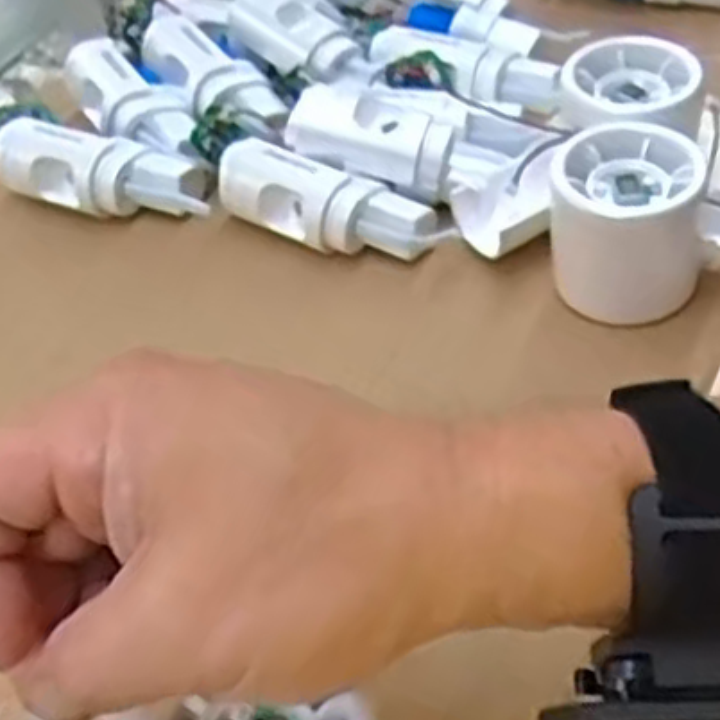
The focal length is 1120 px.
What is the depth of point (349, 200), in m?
0.462
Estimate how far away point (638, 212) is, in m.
0.411
